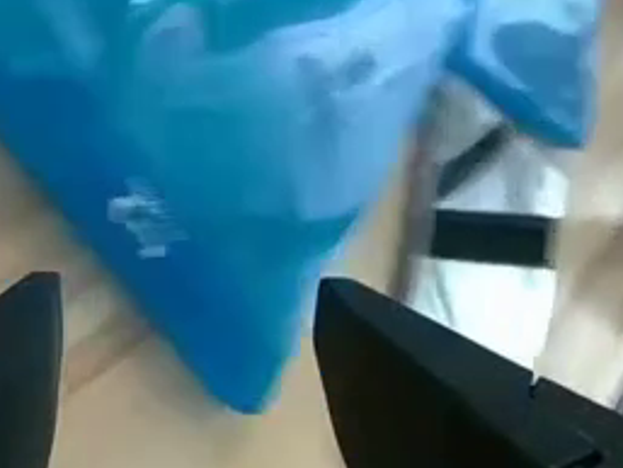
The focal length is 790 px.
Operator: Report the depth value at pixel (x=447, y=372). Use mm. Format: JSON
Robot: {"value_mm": 83}
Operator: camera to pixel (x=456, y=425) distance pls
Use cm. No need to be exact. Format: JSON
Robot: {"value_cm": 8}
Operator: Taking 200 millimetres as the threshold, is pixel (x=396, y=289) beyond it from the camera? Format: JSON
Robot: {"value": true}
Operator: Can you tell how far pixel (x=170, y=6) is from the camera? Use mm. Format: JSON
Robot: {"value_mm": 176}
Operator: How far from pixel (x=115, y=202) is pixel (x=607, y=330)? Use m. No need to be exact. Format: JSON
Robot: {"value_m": 0.44}
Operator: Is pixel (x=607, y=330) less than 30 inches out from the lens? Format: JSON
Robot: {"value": true}
